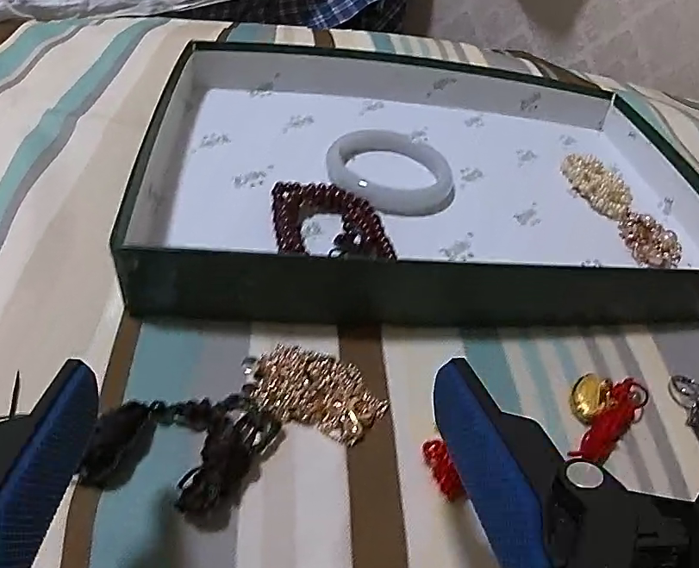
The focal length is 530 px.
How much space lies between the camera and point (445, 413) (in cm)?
11.5

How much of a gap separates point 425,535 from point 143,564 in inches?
3.21

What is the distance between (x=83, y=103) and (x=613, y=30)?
924 mm

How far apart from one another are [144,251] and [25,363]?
2.40 inches

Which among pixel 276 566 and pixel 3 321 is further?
pixel 3 321

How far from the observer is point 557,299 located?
8.15 inches

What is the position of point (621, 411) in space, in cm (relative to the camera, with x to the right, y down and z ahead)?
(10.5, 5.0, 18.0)

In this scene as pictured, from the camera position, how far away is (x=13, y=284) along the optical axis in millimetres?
184

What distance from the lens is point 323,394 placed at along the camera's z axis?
6.96 inches

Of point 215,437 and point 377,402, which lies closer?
point 215,437

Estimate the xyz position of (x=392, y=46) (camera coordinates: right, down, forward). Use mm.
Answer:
(41, -196, 414)

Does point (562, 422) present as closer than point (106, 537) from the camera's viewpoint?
No

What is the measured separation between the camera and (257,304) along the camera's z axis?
190 mm

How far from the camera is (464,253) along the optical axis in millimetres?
246

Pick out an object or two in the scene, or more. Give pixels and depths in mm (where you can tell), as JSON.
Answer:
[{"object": "white bangle", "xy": [390, 171]}, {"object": "dark red bead bracelet", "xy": [332, 217]}, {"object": "gold chain", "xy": [318, 397]}, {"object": "dark green box", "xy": [439, 290], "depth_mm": 194}, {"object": "black bead chain", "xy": [228, 450]}]

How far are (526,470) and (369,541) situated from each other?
80 mm

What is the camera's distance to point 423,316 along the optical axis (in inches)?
8.04

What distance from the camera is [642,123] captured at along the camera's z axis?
13.47 inches
